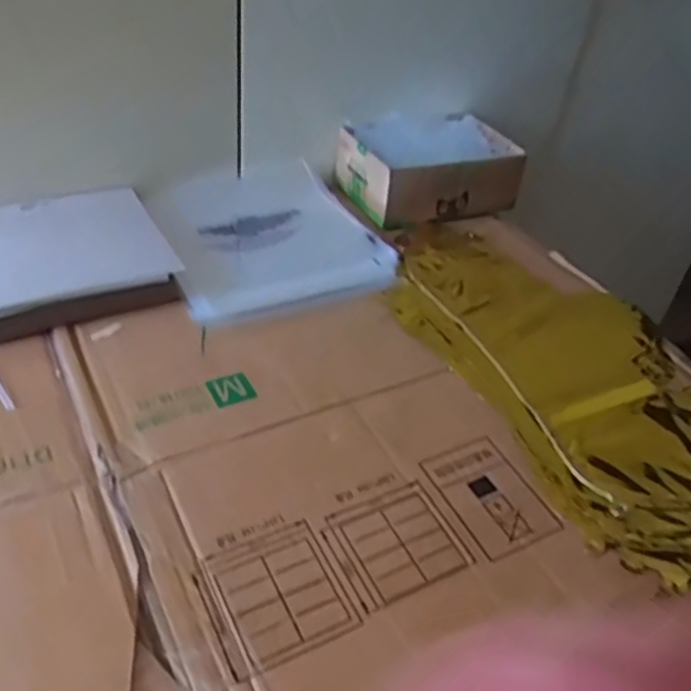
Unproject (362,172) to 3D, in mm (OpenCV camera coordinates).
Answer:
(19, -199, 799)

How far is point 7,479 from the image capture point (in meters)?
0.471

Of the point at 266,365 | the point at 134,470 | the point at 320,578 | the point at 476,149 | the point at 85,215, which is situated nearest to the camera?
the point at 320,578

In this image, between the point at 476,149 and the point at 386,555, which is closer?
the point at 386,555

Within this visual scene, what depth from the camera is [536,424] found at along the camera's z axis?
56.6 cm

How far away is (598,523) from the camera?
1.647 feet

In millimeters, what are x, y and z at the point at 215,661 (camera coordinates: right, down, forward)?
(-74, 181, 395)

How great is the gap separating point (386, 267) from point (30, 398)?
355 mm

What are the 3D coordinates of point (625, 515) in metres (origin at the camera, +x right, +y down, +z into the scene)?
(0.206, 0.125, 0.512)

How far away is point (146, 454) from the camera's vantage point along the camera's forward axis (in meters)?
0.499

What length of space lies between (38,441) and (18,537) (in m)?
0.084

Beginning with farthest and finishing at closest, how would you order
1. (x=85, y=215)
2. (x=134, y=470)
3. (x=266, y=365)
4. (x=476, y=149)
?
1. (x=476, y=149)
2. (x=85, y=215)
3. (x=266, y=365)
4. (x=134, y=470)

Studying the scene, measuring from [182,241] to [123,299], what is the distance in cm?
11.0

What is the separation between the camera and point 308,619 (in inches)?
16.51

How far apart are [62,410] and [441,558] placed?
30.4 cm

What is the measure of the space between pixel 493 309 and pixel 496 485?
27.0cm

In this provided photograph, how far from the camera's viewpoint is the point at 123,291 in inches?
24.29

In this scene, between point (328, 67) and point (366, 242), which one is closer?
point (366, 242)

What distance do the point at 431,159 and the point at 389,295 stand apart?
9.92 inches

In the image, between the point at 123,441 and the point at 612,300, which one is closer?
the point at 123,441

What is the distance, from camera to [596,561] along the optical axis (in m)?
0.479

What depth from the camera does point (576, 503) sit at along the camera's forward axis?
0.513 meters

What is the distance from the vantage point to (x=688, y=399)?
2.075ft
